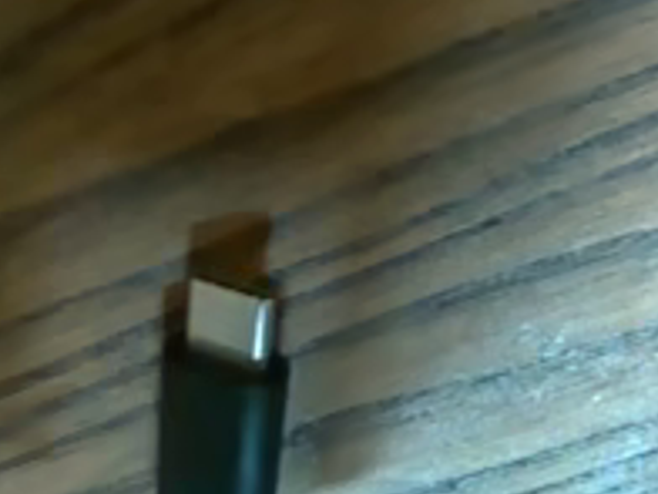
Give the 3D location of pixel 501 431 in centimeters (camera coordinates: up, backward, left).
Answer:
(-1.8, -10.9, -1.7)

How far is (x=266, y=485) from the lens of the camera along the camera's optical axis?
4.17 inches

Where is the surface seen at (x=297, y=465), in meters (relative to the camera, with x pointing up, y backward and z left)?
(-0.022, -0.111, 0.003)

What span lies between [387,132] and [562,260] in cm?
2.0

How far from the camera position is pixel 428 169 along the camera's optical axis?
0.10 m

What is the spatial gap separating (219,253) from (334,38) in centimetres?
2.2

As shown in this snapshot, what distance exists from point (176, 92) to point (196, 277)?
1.8 centimetres

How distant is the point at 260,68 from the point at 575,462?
0.165 feet

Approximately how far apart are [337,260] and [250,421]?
0.056 ft

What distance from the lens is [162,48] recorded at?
9.3 cm

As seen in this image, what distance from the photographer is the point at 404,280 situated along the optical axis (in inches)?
4.03

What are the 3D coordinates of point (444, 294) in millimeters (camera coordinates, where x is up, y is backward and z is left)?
(-4, -103, -10)

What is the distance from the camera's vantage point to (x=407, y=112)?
0.315 feet

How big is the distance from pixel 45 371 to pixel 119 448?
1.1 centimetres

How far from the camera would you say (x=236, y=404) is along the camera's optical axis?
3.99 inches

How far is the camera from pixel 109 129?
9.6 cm

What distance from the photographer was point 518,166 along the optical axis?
0.10m

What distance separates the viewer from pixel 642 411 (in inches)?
4.27
